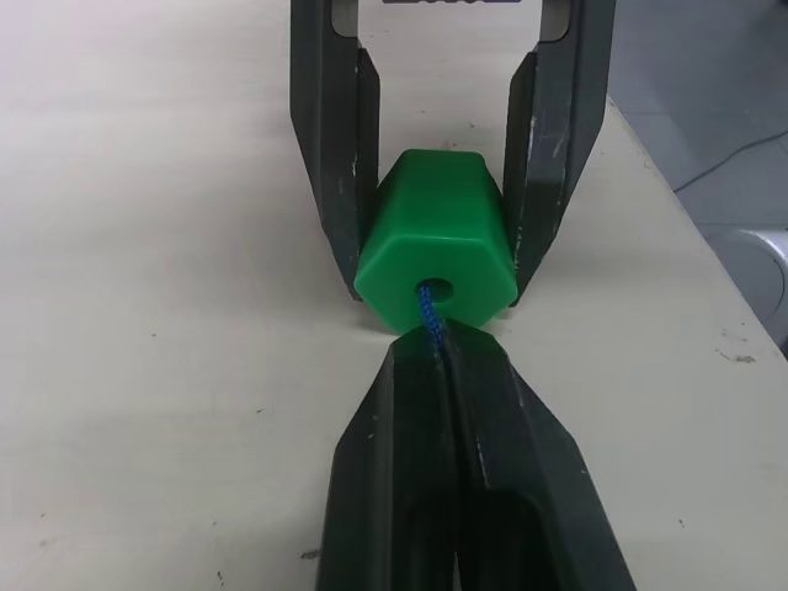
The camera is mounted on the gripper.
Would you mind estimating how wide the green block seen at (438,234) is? 2.7 centimeters
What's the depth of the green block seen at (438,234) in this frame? 8.6 centimeters
